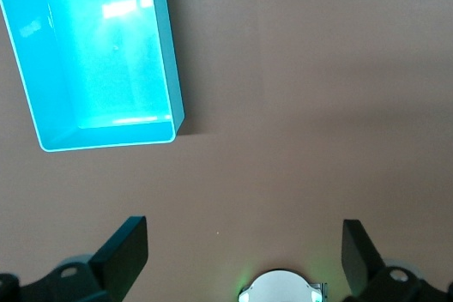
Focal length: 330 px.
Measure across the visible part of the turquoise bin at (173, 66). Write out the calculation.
True span ≈ 25.1 cm
Opposite edges: (15, 57), (171, 34)
Span in the image = sqrt((171 - 15)^2 + (57 - 34)^2) = 158 px
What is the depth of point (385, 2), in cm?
59.7
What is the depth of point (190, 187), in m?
0.70
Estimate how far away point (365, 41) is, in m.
0.62
